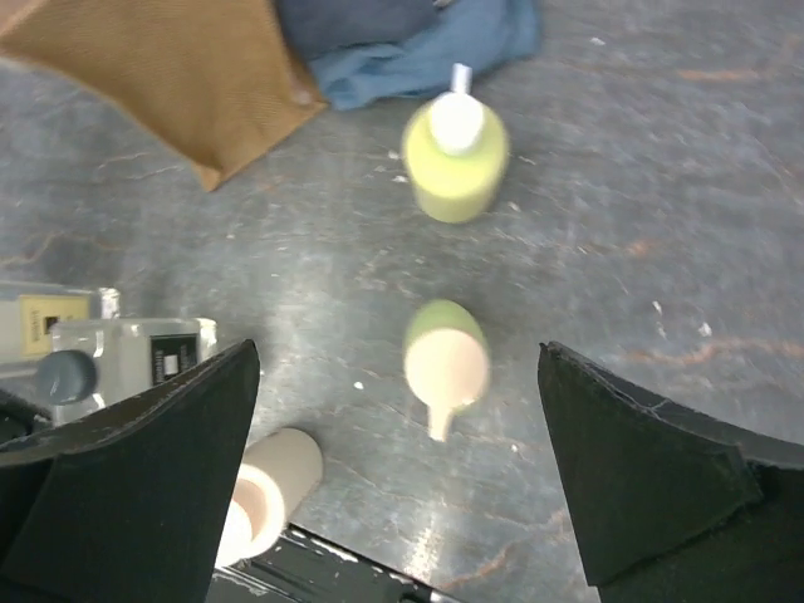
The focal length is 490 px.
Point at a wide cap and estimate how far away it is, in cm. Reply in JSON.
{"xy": [445, 358], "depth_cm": 28.4}
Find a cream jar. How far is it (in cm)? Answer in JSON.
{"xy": [265, 490], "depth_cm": 35.1}
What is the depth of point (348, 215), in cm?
47.9
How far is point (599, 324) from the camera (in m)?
0.45
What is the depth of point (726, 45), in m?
0.45
